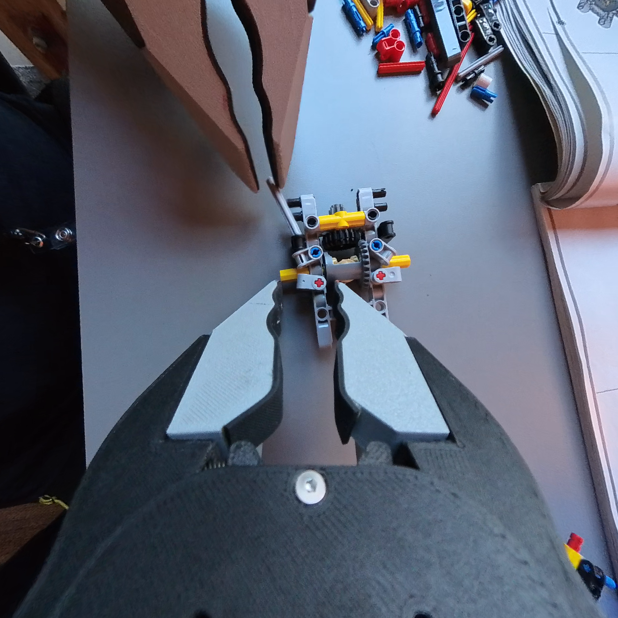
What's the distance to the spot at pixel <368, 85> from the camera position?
Looks like 17 centimetres.
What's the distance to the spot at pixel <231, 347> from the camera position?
Looks like 9 centimetres.
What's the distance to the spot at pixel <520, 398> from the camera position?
Looks like 16 centimetres.
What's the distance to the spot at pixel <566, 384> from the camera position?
Looks like 17 centimetres.
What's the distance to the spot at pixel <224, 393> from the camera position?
Looks like 7 centimetres.
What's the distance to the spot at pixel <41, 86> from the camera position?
Looks like 83 centimetres.
